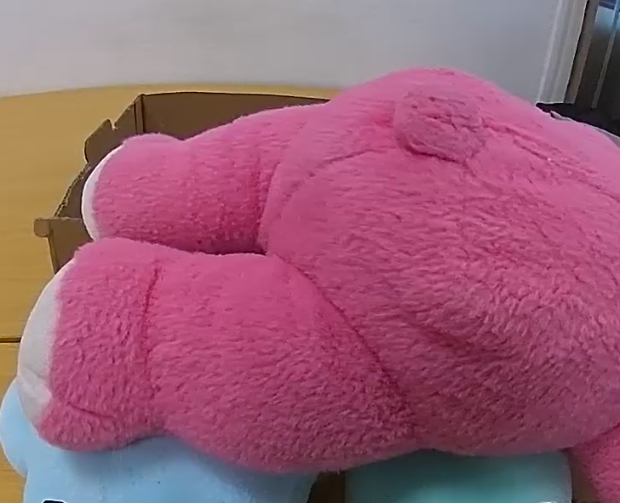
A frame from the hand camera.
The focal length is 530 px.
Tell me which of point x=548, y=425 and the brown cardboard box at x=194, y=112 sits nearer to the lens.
point x=548, y=425

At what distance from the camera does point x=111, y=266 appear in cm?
16.5 cm

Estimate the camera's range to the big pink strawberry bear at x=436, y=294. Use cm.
13.0 cm

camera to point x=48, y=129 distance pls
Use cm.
74.5 cm

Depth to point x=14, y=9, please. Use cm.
85.7 cm

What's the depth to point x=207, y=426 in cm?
15.1 cm

